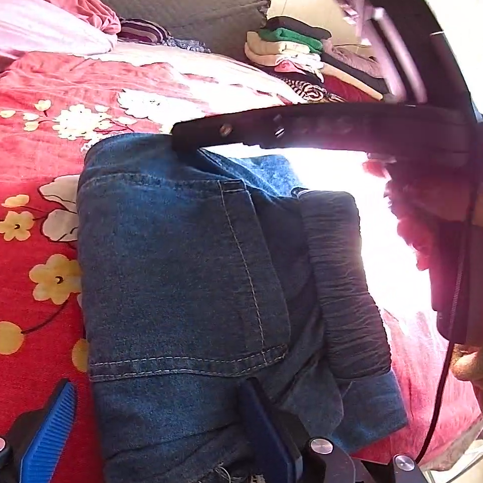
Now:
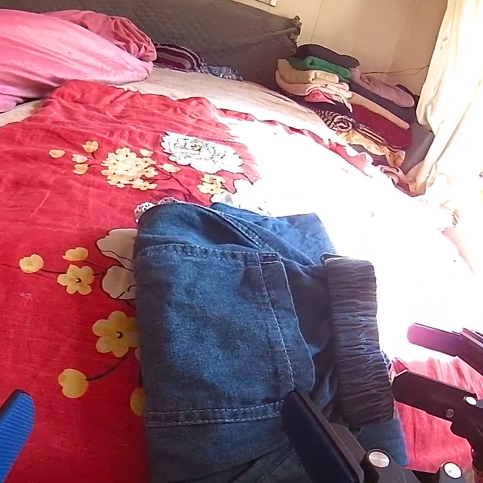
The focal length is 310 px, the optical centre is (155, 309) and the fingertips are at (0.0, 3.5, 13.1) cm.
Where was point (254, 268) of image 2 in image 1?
[215, 198]
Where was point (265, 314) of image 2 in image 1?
[228, 249]
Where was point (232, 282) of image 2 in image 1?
[189, 213]
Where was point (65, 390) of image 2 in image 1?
out of view
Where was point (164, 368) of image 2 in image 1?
[111, 307]
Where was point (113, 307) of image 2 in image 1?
[53, 251]
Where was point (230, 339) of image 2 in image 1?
[188, 277]
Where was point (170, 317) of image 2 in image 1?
[116, 247]
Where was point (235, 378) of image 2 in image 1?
[196, 321]
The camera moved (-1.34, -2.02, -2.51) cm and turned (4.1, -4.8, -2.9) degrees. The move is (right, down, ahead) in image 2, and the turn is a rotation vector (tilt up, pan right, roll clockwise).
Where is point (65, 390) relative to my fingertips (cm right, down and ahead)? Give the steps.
Match in image 1: out of view, so can't triangulate
Estimated depth ≈ 15.9 cm
Right of the camera ≈ -4.8 cm
Down from the camera ≈ 4.3 cm
Offset = (right, down, depth) - fingertips = (-4.8, 4.3, 15.9) - (0.0, 3.5, 13.1) = (-4.8, 0.8, 2.8) cm
Between the fingers? no
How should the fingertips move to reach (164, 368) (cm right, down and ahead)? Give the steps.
Match in image 1: (111, 307)
Lens distortion: small
Corrected for the turn = (111, 307) rotated by (-4.1, 4.8, 2.9) degrees = (137, 328)
Disparity in y = 328 - 368 = -40 px
Pixels from centre = 328 - 309 = 19 px
Depth = (focal length · move down - pixels from centre · move ahead) / disparity = (310 · (-2.02) - 19 · (-2.51)) / (-40) = (-626.2 - (-47.69)) / (-40) = -578.51 / (-40) = 14.5 cm
Right of the camera = (x - centre x) · depth / focal length = (164 - 155) · 14.5 / 310 = 0.4 cm
Down from the camera = (y - centre y) · depth / focal length = (368 - 309) · 14.5 / 310 = 2.8 cm
Offset = (right, down, depth) - fingertips = (0.4, 2.8, 14.5) - (0.0, 3.5, 13.1) = (0.4, -0.7, 1.4) cm
Between the fingers? maybe
